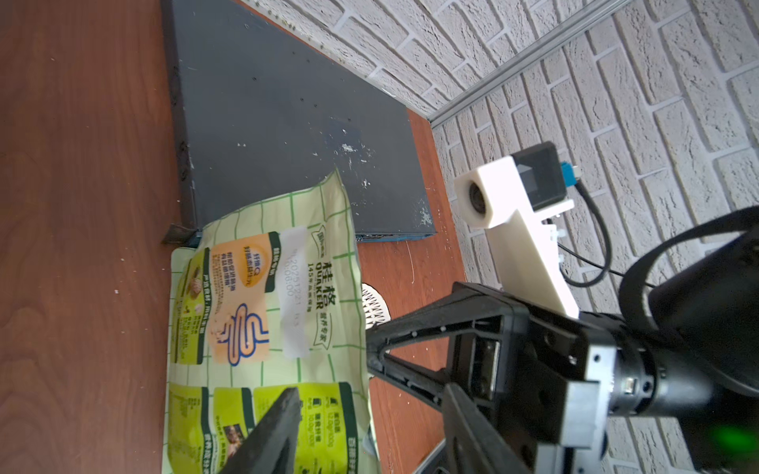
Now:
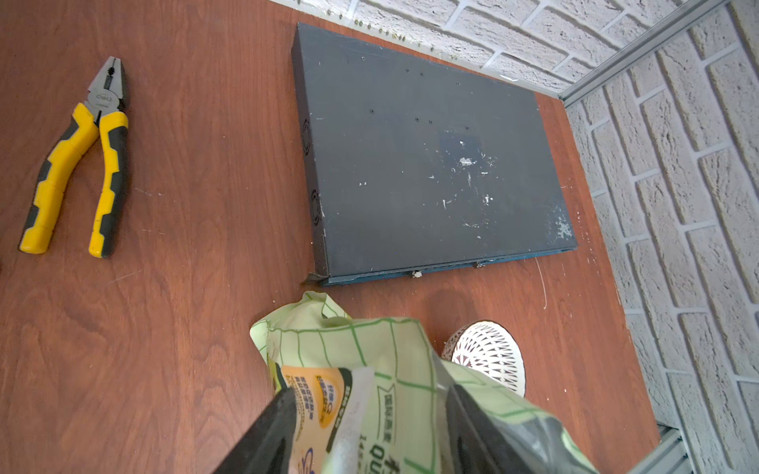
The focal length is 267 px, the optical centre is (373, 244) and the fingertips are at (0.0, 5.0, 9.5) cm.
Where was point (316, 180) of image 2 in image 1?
[185, 131]
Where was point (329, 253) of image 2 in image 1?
[197, 207]
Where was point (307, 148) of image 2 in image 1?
[175, 98]
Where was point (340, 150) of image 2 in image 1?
[216, 106]
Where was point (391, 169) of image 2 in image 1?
[274, 138]
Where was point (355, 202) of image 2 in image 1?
[228, 161]
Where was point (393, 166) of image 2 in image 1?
[275, 136]
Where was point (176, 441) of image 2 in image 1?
out of view
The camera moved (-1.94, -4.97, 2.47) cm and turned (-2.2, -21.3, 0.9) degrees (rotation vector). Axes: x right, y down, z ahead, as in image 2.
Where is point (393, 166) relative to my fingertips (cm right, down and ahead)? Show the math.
In image 1: (275, 136)
Lens distortion: small
Without the rotation = (275, 136) rotated by (2.2, 21.3, -0.9) degrees = (376, 132)
Parallax in y = 132 − 166 = -34 px
Pixels from centre = 132 − 244 = -112 px
Depth = (focal length × move down − pixels from centre × move ahead) ÷ parallax = (267 × (-4.97) − (-112) × 2.47) ÷ (-34) = (-1326.99 − (-276.64)) ÷ (-34) = -1050.35 ÷ (-34) = 30.9 cm
Right of the camera ≈ 2.3 cm
Down from the camera ≈ -8.4 cm
From the fingertips = (right, down, depth) − fingertips = (2.3, -8.4, 30.9) − (0.0, 5.0, 9.5) = (2.3, -13.4, 21.4) cm
Between the fingers? no
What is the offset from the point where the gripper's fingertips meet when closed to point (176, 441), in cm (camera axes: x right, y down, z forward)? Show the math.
In image 1: out of view, so can't triangulate
Depth by eye ≈ 22.0 cm
Right of the camera ≈ -16.4 cm
Down from the camera ≈ 15.3 cm
From the fingertips = (right, down, depth) − fingertips = (-16.4, 15.3, 22.0) − (0.0, 5.0, 9.5) = (-16.4, 10.3, 12.5) cm
Between the fingers? no
